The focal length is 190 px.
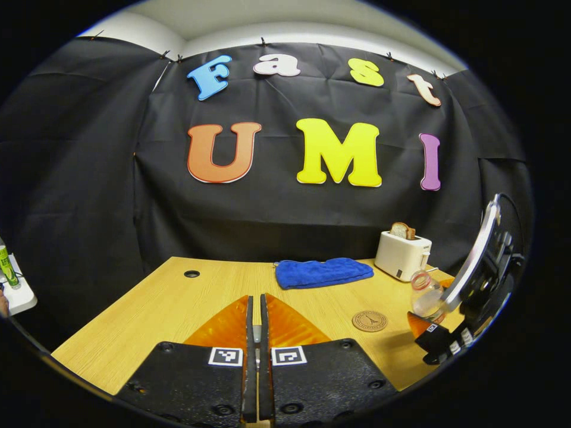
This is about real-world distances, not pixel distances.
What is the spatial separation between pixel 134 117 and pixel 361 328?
3.812 ft

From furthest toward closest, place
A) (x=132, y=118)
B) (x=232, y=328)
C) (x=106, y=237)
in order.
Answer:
1. (x=132, y=118)
2. (x=106, y=237)
3. (x=232, y=328)

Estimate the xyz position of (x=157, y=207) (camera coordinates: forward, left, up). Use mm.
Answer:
(655, 521, 33)

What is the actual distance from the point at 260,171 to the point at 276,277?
42.7 cm

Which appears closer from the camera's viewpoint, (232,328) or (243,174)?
(232,328)

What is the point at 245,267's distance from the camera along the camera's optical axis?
64.5cm

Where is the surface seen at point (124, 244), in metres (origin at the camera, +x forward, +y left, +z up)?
(0.553, 0.640, -0.137)

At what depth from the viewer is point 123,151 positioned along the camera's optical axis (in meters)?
0.530

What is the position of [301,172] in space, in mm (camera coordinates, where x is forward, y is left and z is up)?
(683, -63, 172)

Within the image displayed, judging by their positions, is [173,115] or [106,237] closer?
[106,237]

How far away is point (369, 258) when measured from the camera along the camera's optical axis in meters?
0.742

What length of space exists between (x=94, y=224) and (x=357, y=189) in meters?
1.003

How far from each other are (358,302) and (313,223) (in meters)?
0.349

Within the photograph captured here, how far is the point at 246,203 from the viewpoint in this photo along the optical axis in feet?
2.209

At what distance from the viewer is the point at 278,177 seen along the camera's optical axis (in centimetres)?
68.3

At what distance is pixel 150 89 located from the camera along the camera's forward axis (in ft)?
1.904

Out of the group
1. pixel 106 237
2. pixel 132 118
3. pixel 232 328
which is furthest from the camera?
pixel 132 118

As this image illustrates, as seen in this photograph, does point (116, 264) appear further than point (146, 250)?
No

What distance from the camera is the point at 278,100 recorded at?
0.673 metres

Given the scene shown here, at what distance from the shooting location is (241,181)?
0.675m

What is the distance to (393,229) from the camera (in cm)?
64.3

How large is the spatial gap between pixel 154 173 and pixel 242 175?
0.376 meters

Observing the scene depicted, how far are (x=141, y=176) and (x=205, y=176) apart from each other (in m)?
0.303
